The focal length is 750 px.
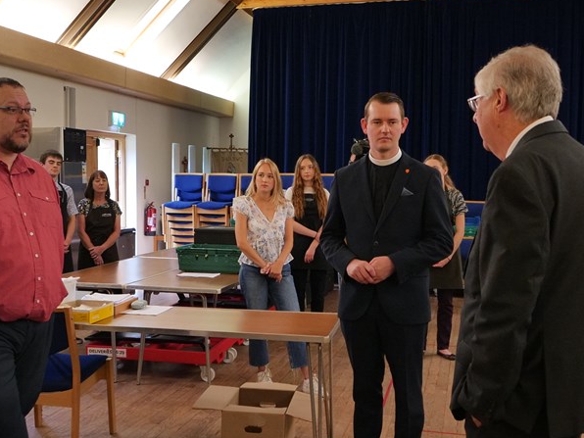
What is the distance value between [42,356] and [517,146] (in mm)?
1885

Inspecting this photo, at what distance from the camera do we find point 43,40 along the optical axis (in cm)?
844

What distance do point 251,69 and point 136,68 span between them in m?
2.97

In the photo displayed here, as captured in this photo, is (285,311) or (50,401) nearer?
(50,401)

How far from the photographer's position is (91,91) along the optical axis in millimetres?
10449

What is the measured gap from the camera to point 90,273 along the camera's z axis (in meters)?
5.64

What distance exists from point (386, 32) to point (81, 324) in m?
10.8

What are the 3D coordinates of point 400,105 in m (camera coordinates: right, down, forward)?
(0.45, -0.47, 3.21)

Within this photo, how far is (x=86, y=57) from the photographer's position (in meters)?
9.42

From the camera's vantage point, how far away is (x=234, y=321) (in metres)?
3.82

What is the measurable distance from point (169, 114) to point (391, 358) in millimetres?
10724

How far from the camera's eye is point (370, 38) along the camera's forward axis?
13.5 metres

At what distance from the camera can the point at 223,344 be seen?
5.71 metres

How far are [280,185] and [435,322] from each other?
3404mm

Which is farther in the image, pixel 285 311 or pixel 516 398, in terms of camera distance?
pixel 285 311

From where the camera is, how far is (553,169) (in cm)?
173

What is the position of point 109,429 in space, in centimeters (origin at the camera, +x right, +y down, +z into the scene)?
(-103, 119, 415)

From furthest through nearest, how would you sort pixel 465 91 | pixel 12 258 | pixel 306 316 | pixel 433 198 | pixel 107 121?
pixel 465 91
pixel 107 121
pixel 306 316
pixel 433 198
pixel 12 258

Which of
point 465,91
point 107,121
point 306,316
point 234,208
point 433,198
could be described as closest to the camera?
point 433,198

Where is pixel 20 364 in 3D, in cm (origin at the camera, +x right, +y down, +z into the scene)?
(-101, 54, 271)

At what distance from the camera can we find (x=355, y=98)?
44.6 feet

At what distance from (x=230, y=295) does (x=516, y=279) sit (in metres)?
5.09

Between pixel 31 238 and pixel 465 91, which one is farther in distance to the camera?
pixel 465 91
